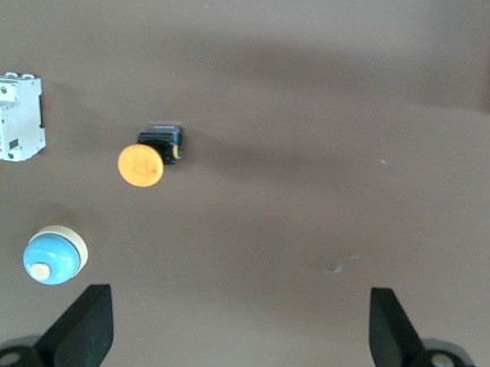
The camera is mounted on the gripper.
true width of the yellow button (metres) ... 0.040
